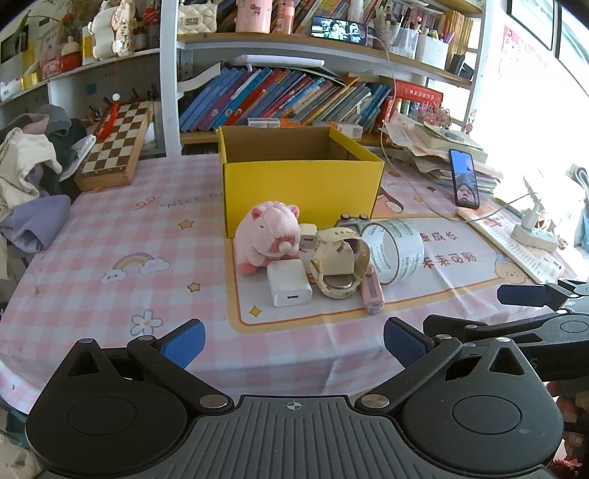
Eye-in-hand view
How many inches is the pink plush toy from the camera along each axis? The axes are x right, y up, z backward; give signed x, y, z.
Answer: (-1.1, 0.8, -11.3)
Estimate the camera-relative 3D coordinates of the small white charger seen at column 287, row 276. Units: inches. Axes: x right, y up, z backward.
Answer: (-0.4, -1.0, -12.3)
